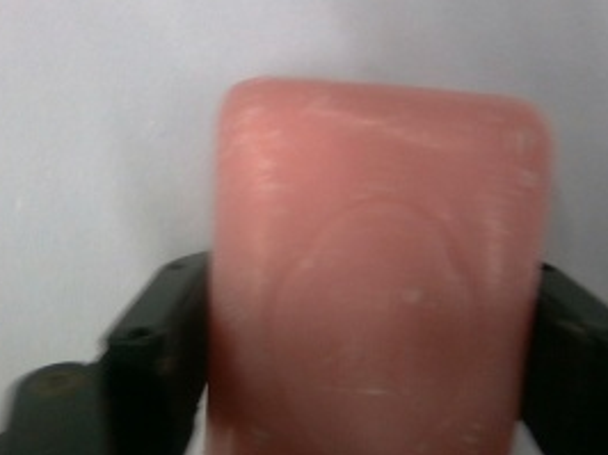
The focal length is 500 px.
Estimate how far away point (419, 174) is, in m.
0.066
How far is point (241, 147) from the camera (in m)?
0.069
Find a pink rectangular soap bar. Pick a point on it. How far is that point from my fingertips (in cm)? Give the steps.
Where the fingertips would meet: pixel (342, 296), depth: about 11.2 cm
Pink rectangular soap bar: pixel (382, 181), depth: about 6.6 cm
Ahead = object depth - fingertip depth = 6.6 - 11.2 = -4.6 cm
Right of the fingertips: about 0.2 cm
Down from the fingertips: about -1.8 cm
Distance = sqrt(ahead^2 + right^2 + down^2) = sqrt((-4.6)^2 + 0.2^2 + (-1.8)^2) = 4.9 cm
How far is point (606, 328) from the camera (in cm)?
6.8
